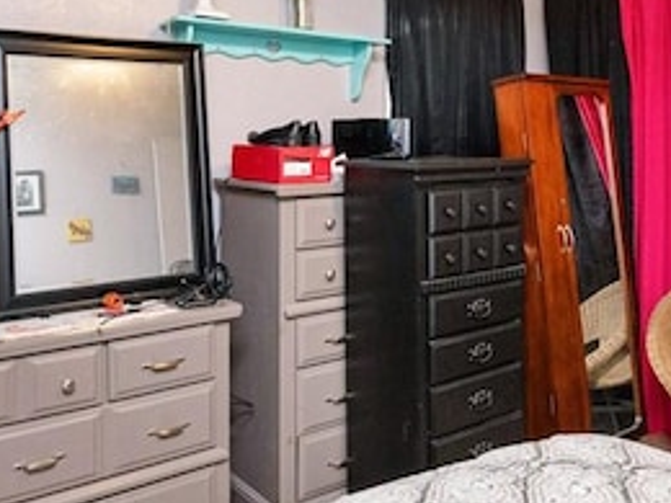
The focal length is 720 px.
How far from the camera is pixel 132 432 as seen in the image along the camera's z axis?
219 centimetres

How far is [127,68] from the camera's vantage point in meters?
2.38

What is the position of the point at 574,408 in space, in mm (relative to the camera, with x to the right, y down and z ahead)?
(974, 616, 2950)

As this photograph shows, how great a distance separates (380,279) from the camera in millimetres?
2415

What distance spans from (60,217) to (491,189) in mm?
1409

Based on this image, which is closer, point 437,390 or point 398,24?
point 437,390

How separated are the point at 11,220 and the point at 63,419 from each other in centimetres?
61

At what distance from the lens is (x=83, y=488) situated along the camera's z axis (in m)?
2.14

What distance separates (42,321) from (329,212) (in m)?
0.94

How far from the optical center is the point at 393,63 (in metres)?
3.12

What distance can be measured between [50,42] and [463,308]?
157 centimetres

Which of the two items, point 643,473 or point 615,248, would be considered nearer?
point 643,473

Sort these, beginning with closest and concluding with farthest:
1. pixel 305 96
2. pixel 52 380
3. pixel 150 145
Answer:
pixel 52 380 < pixel 150 145 < pixel 305 96

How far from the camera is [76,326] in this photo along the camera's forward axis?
6.91 ft

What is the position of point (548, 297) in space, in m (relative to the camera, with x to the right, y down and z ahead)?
(0.87, 0.17, 2.89)

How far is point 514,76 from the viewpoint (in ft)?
10.4

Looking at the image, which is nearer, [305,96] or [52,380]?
[52,380]

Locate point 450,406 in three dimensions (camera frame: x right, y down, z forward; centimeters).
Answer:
(38, 48, 239)

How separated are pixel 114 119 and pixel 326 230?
2.60 feet

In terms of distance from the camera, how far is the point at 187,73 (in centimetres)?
248

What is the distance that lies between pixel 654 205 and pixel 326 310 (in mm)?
1666

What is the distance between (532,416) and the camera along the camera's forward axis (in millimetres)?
2960

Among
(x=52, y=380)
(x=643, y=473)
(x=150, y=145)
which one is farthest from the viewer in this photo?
(x=150, y=145)
